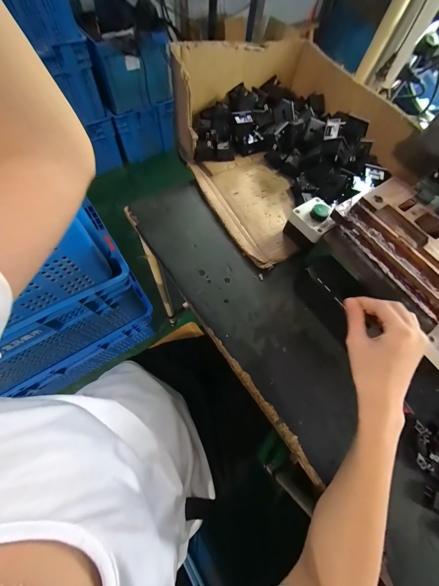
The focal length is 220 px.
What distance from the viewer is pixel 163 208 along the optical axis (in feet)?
1.342

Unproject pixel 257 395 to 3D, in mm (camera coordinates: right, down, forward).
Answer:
(53, 143, 305)

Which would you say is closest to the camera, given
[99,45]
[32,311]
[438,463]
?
[438,463]

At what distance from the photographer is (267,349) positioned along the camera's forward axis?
32.8 cm

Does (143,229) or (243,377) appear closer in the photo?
(243,377)

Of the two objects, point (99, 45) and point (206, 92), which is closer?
point (206, 92)

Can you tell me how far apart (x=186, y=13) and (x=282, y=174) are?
1327mm

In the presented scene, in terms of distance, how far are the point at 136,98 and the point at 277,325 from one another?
1.388 meters

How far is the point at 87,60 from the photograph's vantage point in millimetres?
903

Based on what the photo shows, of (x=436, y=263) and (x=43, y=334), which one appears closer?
(x=436, y=263)

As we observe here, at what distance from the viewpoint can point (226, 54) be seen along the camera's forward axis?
16.75 inches

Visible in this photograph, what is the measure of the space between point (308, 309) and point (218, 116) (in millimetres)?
443

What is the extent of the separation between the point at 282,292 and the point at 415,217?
20.6 centimetres

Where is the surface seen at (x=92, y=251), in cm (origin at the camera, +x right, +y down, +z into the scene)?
(-24.2, -8.0, 41.8)

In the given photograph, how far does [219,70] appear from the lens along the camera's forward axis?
44.3 cm

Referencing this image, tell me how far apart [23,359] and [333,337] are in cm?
70.2

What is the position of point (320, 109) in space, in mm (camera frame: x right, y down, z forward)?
(230, -418, 497)

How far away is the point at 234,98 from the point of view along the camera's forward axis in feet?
1.553

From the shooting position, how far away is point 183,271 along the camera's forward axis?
0.362m

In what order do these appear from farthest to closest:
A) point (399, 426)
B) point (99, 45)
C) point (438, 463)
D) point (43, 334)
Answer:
point (99, 45), point (43, 334), point (438, 463), point (399, 426)

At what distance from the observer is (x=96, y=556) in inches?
6.45

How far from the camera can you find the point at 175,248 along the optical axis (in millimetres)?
383

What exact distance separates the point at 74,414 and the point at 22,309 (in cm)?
32.8
